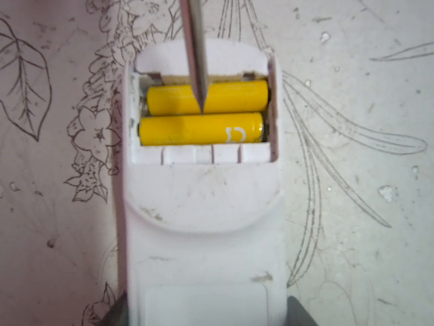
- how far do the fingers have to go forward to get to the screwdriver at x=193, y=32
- Only counting the approach direction, the screwdriver at x=193, y=32 is forward of the fingertip plane by 6 mm.
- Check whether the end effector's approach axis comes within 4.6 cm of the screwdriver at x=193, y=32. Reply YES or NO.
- NO
